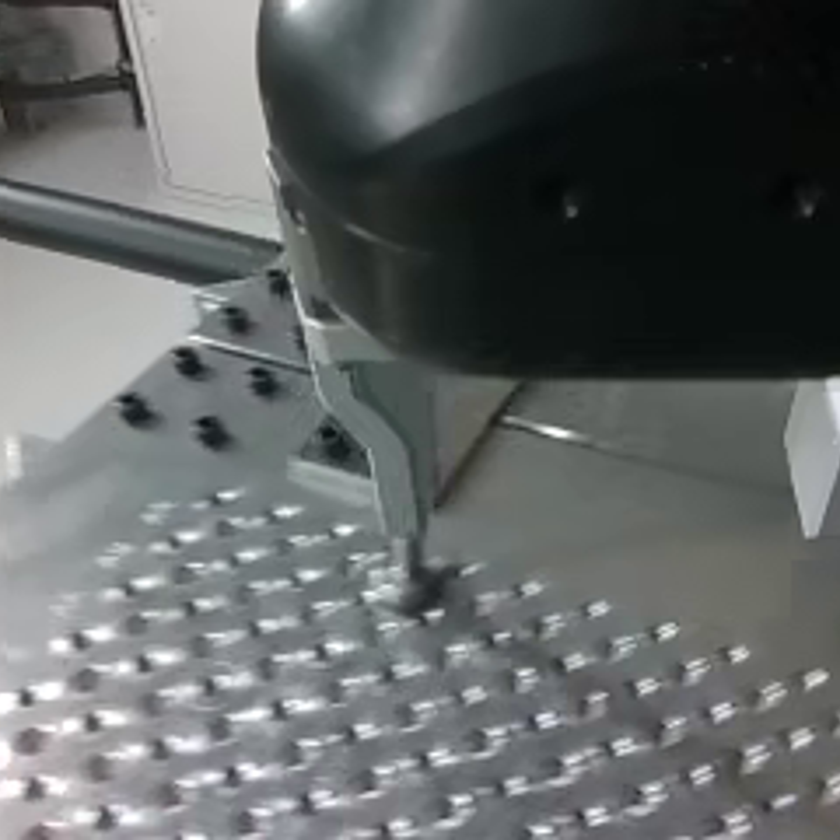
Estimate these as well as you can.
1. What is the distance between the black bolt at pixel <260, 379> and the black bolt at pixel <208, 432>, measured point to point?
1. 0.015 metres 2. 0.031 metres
2. 0.031 metres
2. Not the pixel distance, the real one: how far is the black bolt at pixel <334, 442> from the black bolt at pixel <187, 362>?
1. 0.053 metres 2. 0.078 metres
2. 0.078 metres
